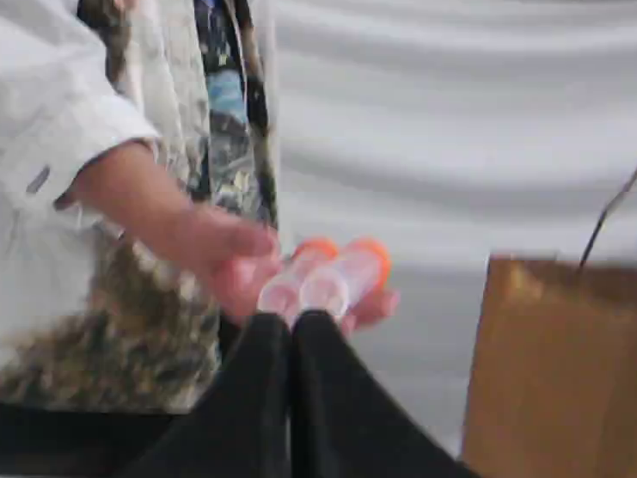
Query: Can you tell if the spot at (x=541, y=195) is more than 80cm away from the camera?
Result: Yep.
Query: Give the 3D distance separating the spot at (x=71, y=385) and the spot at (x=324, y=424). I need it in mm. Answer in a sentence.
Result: A straight line from the spot at (x=71, y=385) to the spot at (x=324, y=424) would be 624mm long.
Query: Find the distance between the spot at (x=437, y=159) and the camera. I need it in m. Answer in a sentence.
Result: Relative to the camera, the spot at (x=437, y=159) sits at a depth of 1.134m.
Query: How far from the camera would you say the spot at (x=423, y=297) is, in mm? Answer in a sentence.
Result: The camera sees the spot at (x=423, y=297) at a depth of 1164mm.
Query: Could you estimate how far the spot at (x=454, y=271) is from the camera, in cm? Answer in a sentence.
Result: The depth of the spot at (x=454, y=271) is 116.7cm.
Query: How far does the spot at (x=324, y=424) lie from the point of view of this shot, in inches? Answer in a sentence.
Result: The camera is separated from the spot at (x=324, y=424) by 3.4in.
